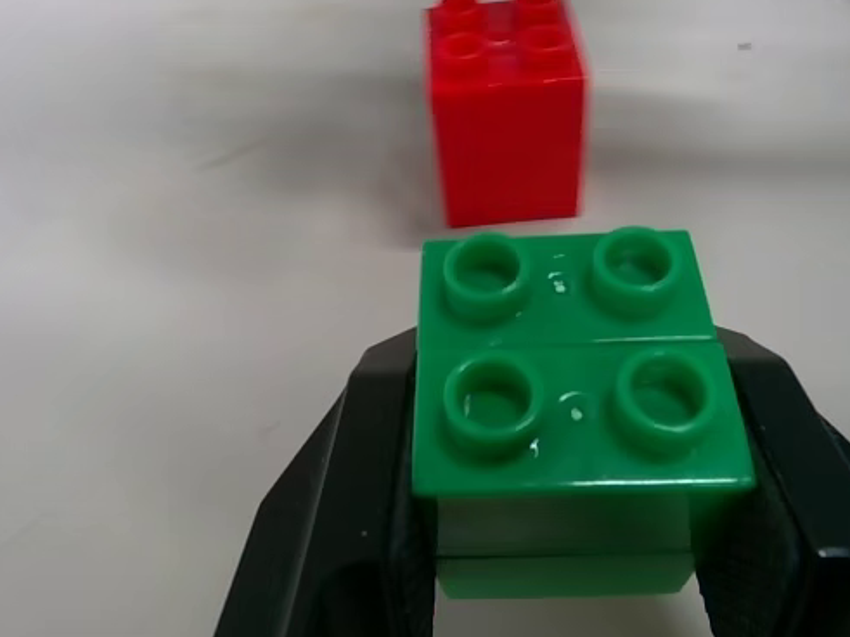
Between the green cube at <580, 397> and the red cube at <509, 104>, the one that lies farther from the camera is the red cube.
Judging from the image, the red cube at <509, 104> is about 2 in long.
